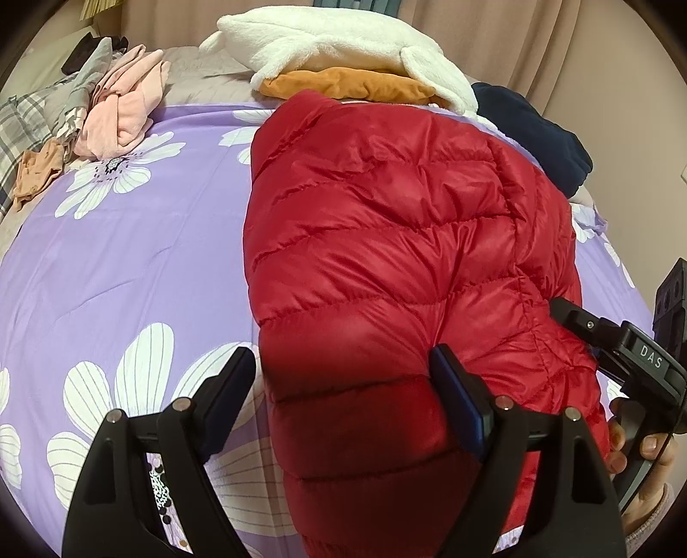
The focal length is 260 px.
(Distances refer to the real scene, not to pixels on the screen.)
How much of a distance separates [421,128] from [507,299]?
0.10 meters

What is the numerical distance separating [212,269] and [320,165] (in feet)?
0.48

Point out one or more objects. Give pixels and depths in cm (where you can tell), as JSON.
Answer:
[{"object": "red puffer jacket", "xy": [386, 240], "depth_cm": 10.3}, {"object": "purple flowered bedsheet", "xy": [128, 266], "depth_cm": 18.9}, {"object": "white fleece", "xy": [335, 38]}, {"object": "orange garment", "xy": [352, 84], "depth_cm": 32.9}, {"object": "navy garment", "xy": [533, 133], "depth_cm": 35.3}]

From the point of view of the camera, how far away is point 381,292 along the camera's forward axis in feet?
0.32

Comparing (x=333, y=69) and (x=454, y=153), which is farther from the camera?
(x=333, y=69)

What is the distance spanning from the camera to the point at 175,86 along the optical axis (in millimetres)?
336

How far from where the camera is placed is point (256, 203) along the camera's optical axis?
12.0cm

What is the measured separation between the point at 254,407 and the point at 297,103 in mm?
197

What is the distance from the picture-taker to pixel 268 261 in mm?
103

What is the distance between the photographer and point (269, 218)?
0.359 feet

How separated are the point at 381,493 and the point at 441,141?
0.16 meters

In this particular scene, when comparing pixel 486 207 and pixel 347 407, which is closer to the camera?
pixel 347 407

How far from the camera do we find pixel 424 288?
10.4cm

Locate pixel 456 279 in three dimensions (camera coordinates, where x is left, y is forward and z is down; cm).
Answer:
(-5.2, 11.3, -0.1)

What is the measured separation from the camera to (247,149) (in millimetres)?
318

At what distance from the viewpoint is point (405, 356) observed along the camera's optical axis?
0.09 m

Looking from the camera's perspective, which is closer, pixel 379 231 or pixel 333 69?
pixel 379 231

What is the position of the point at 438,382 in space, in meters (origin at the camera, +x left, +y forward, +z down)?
(-0.036, 0.090, 0.038)
